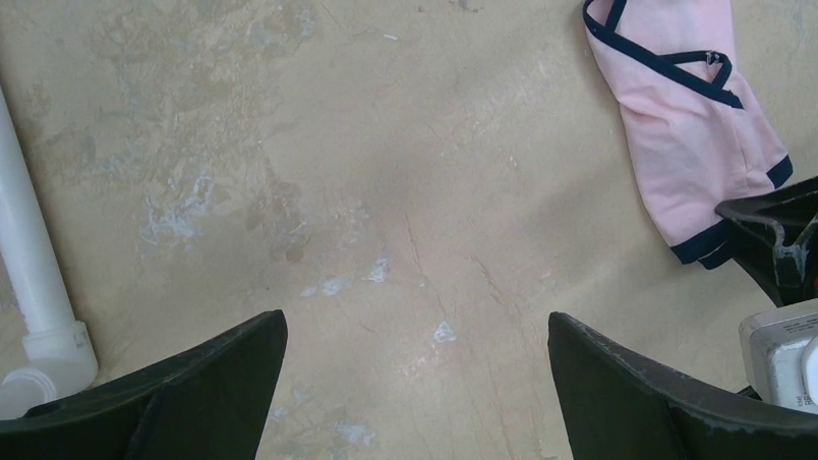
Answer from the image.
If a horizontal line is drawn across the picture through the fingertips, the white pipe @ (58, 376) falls below it.
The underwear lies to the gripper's right.
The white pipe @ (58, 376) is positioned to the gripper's left.
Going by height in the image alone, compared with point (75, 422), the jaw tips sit higher.
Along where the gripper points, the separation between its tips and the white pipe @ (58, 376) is 1.9 in.
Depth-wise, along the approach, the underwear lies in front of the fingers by 7.1 in.
